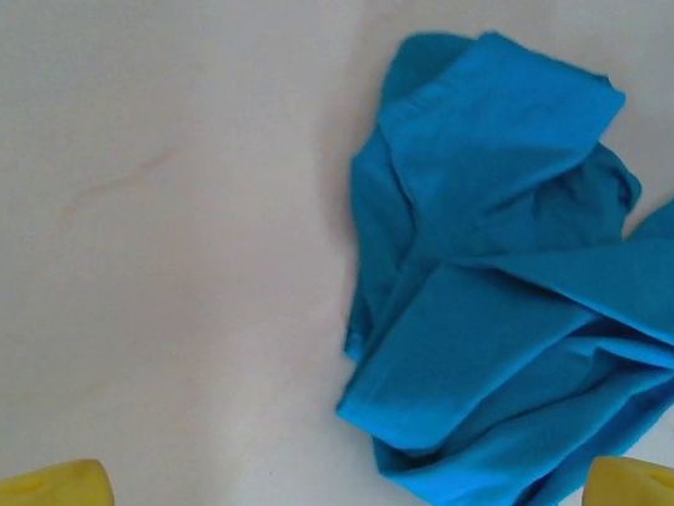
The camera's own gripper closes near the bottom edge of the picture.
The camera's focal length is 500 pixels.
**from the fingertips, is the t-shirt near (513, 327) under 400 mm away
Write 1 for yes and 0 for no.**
1

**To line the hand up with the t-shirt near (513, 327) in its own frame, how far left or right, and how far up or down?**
right by 86 mm, then down by 48 mm

